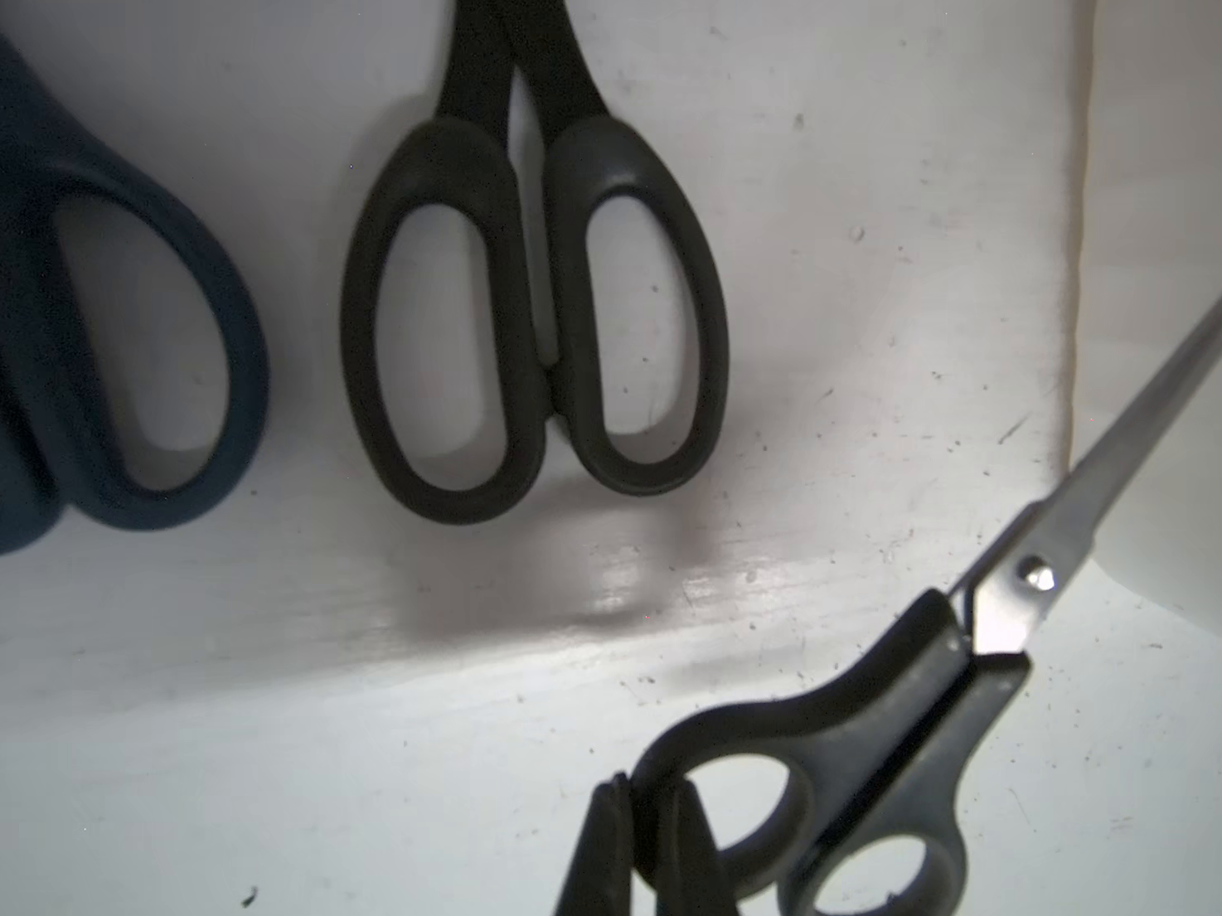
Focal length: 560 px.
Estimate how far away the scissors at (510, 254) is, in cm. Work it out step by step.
True span ≈ 6.4 cm
Endpoints: (343, 280), (699, 225)
Span in the image = √((699 - 343)² + (280 - 225)²) = 360 px
Distance = focal length × true span / span in the image = 560 × 6.4 / 360 = 10.0 cm
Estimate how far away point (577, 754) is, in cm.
13.8
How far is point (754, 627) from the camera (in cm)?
14.2
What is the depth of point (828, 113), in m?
0.114
